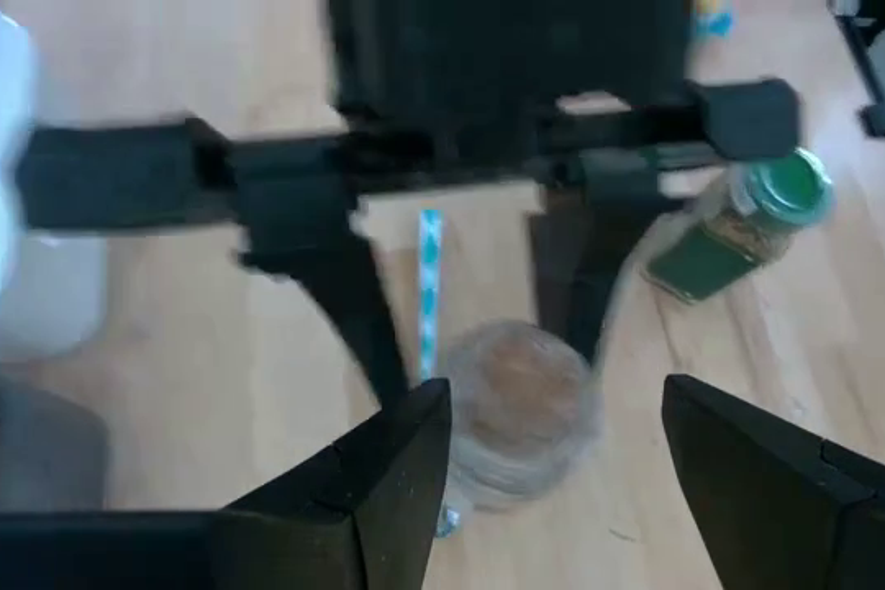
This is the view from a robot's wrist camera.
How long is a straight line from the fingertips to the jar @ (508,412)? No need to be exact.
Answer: 1 centimeter
